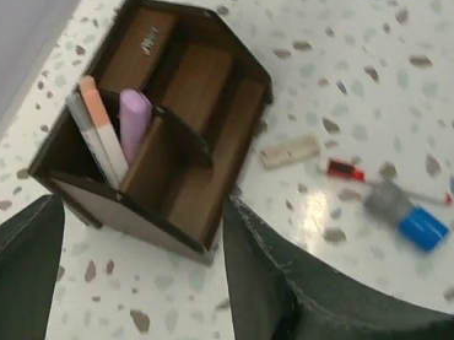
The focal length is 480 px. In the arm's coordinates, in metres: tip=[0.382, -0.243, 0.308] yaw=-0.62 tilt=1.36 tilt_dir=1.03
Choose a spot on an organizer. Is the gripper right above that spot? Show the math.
Organizer: at (174, 53)
Going straight down, the gripper lands at: (269, 321)
Gap right in the picture ≈ -0.051 m
Gap up in the picture ≈ 0.221 m
Picture right, in the arm's axes = (cos(yaw), sin(yaw)) = (cos(-0.62), sin(-0.62)) = (0.814, -0.581)
Picture up, in the arm's axes = (-sin(yaw), cos(yaw)) = (0.581, 0.814)
Move = gap right * picture right + gap up * picture up = -0.051 * (0.814, -0.581) + 0.221 * (0.581, 0.814) = (0.087, 0.210) m
Goal = tip + move = (0.382, -0.243) + (0.087, 0.210) = (0.469, -0.033) m
Distance to move = sqrt(0.087^2 + 0.210^2) = 0.227 m
Lined up (within 0.02 m)? 0.227 >= 0.02, so no
